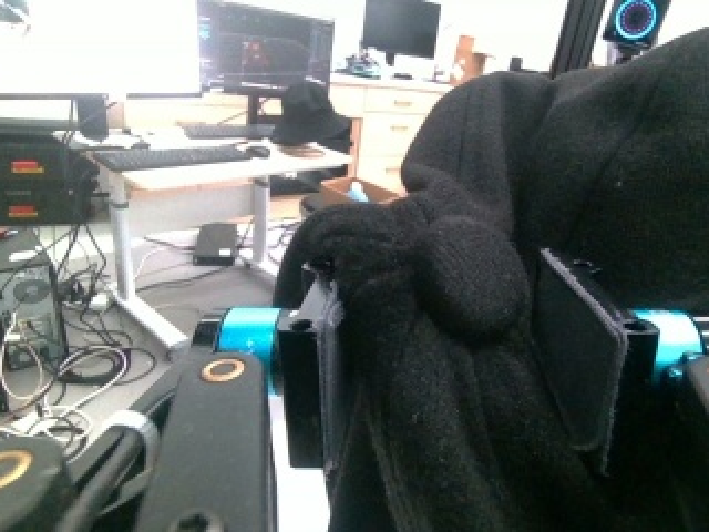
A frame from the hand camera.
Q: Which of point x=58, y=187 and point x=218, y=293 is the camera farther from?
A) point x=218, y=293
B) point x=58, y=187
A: B)
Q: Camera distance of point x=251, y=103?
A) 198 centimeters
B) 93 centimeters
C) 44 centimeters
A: A)
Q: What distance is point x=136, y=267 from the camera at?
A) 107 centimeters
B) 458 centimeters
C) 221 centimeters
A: C)
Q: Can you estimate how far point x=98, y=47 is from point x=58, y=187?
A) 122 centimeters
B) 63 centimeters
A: A)
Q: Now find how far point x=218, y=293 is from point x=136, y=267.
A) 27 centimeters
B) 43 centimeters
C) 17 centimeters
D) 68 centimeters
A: B)
